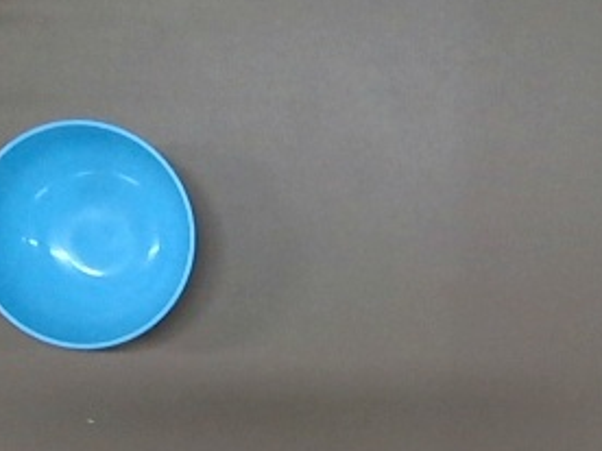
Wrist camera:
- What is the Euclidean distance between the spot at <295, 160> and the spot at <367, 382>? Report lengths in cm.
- 15.2 centimetres
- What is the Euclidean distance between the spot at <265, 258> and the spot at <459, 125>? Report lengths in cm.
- 15.1 centimetres
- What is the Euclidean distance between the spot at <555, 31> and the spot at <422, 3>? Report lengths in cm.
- 8.6 centimetres
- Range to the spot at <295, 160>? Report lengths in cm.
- 55.3 centimetres
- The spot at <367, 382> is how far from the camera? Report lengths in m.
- 0.552 metres
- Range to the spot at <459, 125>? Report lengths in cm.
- 55.2 centimetres
